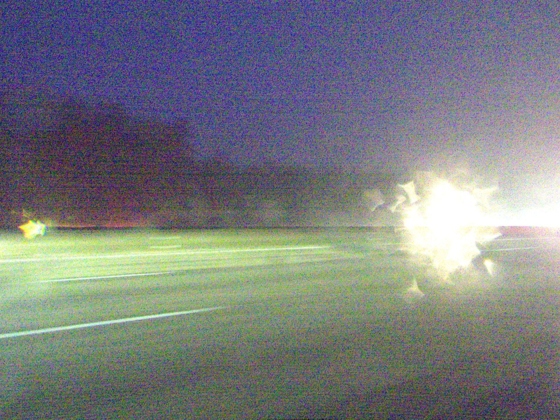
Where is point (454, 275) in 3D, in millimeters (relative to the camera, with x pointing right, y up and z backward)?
(4337, -1564, -8265)

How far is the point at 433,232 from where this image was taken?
20.4m

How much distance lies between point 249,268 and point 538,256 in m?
10.6

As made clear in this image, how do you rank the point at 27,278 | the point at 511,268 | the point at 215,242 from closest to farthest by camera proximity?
1. the point at 27,278
2. the point at 511,268
3. the point at 215,242

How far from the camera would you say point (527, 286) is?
6.96 meters

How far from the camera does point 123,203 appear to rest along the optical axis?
1596 inches

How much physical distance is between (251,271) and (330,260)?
286 centimetres

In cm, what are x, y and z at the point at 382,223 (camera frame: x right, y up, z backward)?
(677, -88, -2226)

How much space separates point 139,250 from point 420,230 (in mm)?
15147

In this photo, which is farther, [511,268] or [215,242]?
[215,242]

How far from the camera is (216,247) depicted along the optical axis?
1399 centimetres

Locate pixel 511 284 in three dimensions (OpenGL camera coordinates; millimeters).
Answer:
(5079, -1569, -7230)

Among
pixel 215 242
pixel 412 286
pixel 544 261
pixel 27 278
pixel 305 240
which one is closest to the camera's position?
pixel 412 286

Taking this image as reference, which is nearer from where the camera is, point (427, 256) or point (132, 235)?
point (427, 256)

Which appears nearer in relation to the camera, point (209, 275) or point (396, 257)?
point (209, 275)

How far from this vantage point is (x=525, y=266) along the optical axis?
9.32m

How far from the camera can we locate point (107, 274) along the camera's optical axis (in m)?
8.25

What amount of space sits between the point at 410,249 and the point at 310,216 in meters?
34.6

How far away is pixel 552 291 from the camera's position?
260 inches

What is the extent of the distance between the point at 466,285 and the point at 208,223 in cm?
1257

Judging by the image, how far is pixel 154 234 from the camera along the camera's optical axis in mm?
13374

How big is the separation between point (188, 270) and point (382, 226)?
493 inches

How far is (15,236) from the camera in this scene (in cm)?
1156
